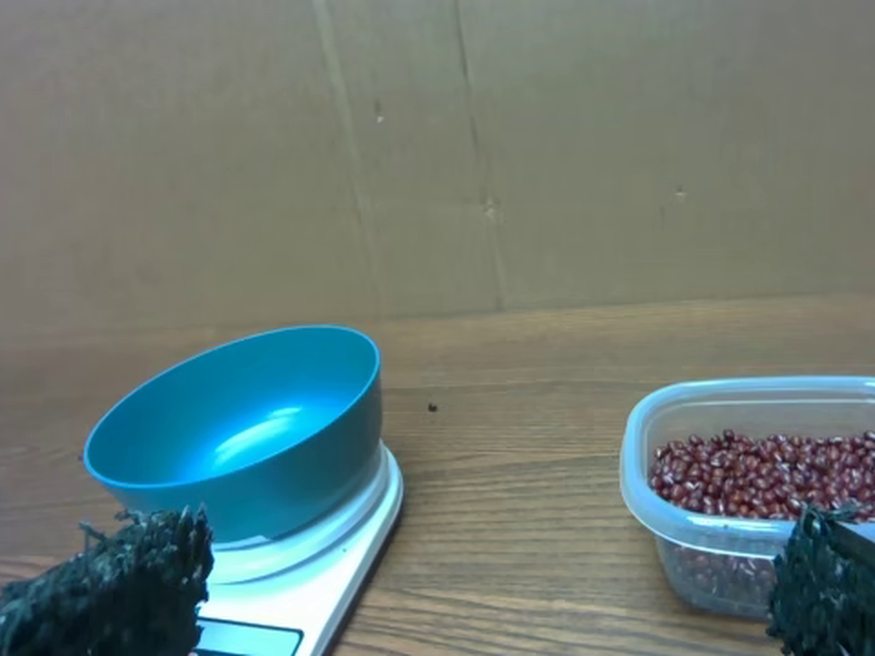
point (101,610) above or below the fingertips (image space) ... below
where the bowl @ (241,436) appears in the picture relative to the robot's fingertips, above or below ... above
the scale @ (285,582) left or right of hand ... left
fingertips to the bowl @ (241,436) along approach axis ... 26.6 centimetres
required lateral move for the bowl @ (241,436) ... left
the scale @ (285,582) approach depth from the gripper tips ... 15.5 centimetres
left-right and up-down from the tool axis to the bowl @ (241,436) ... left: 18.2 centimetres, down: 16.8 centimetres
